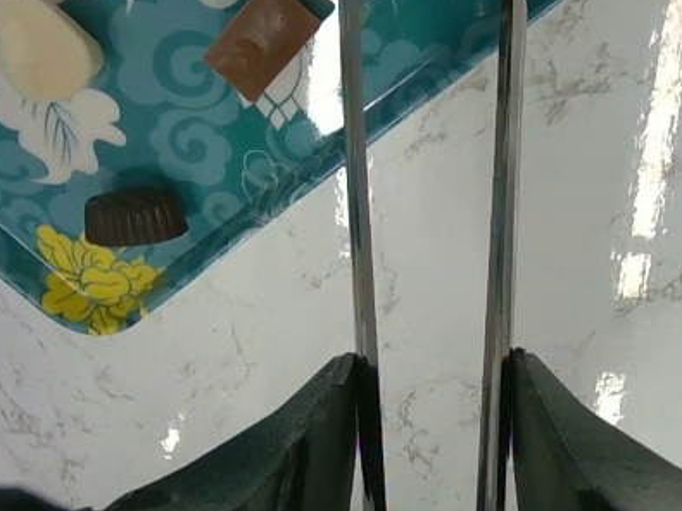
distance gripper fingertips→the brown chocolate at 275,25, in centimetres? Roughly is fine. Around 13 centimeters.
how much further does the gripper need to advance to be level with the teal flowered tray at 2,168
Answer in centimetres. Roughly is fine. Around 11 centimeters.
quick check: the teal flowered tray at 2,168 left or right of the tool tip Left.
